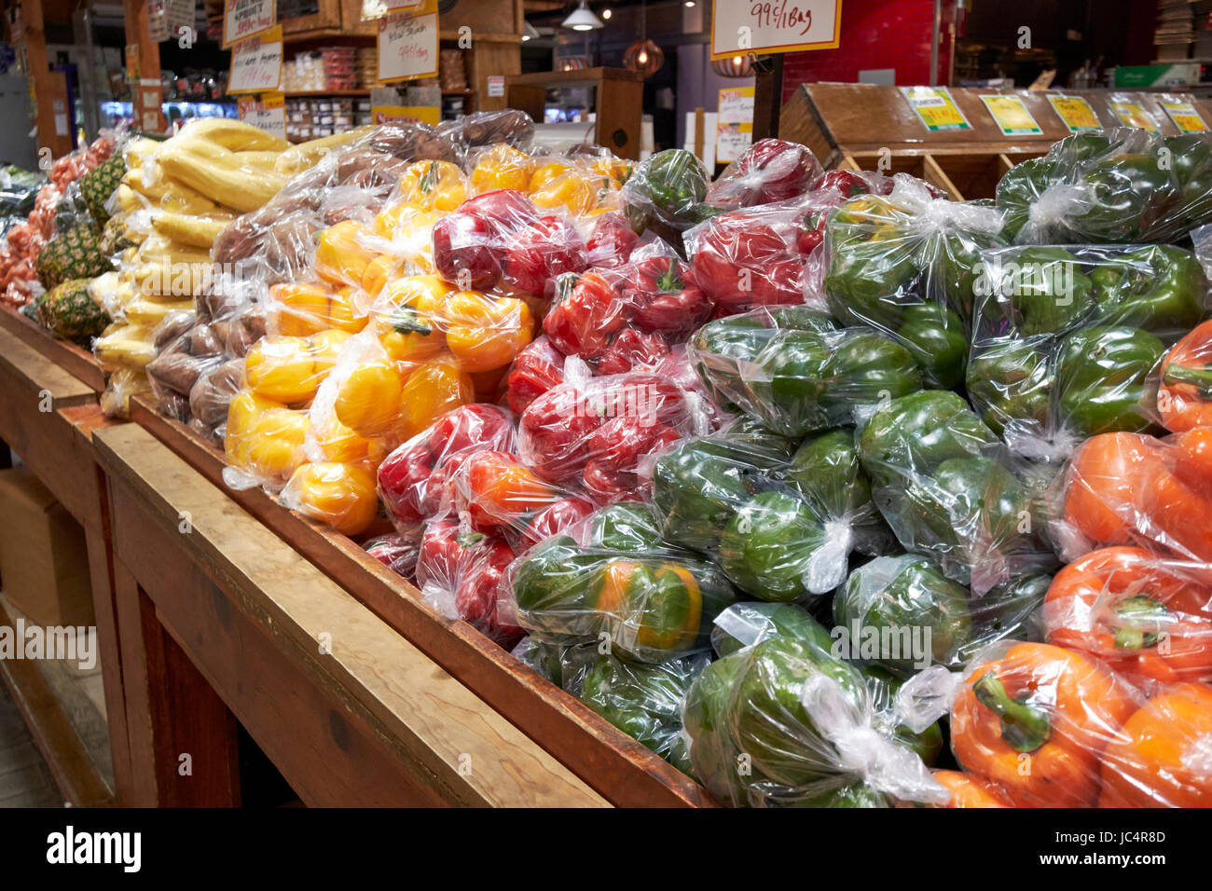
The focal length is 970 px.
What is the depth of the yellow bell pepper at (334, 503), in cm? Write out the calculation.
Edge pixels: (278, 498), (378, 498)
Physical size ≈ 15.8 cm
Apparent size = 378 - 278 = 100 px
Depth = focal length * physical size / apparent size = 970 * 15.8 / 100 = 153.3 cm
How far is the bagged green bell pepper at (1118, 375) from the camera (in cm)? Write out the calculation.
Edge pixels: (1112, 326), (1111, 431)
Physical size ≈ 9.3 cm
Apparent size = sqrt((1112 - 1111)^2 + (431 - 326)^2) = 105 px
Depth = focal length * physical size / apparent size = 970 * 9.3 / 105 = 85.9 cm
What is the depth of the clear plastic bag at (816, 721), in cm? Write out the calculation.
Edge pixels: (691, 764), (927, 766)
Physical size ≈ 17.9 cm
Apparent size = sqrt((927 - 691)^2 + (766 - 764)^2) = 236 px
Depth = focal length * physical size / apparent size = 970 * 17.9 / 236 = 73.6 cm
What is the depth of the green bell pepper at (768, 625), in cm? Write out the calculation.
Edge pixels: (711, 635), (828, 631)
Physical size ≈ 10.9 cm
Apparent size = sqrt((828 - 711)^2 + (635 - 631)^2) = 117 px
Depth = focal length * physical size / apparent size = 970 * 10.9 / 117 = 90.4 cm
